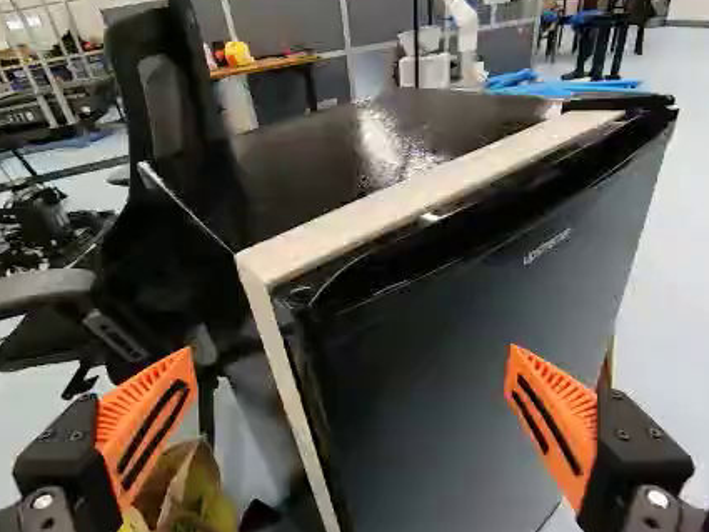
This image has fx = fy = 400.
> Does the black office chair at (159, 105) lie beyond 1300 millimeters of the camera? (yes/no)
no
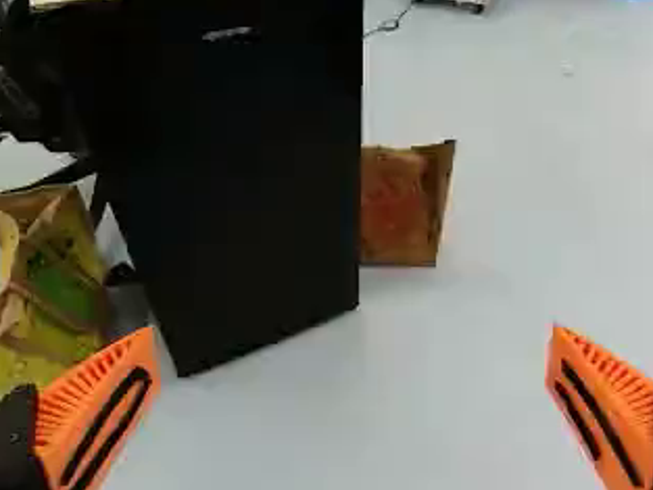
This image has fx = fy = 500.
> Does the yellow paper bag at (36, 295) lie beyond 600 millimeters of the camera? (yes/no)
yes
